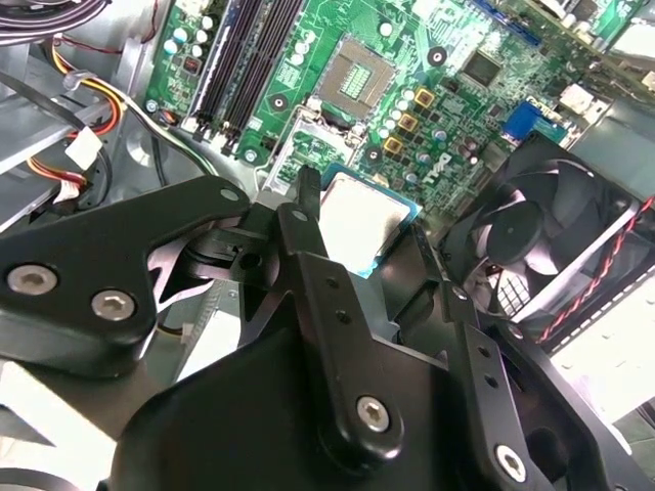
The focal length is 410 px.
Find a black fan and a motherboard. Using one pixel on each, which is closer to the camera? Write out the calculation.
Black fan: pixel (535, 222), depth ≈ 20.0 cm
Motherboard: pixel (417, 94), depth ≈ 26.2 cm
Depths: 20.0 < 26.2
Closer: black fan
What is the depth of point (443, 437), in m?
0.074
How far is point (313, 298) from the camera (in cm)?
8.1
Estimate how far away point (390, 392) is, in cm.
6.8
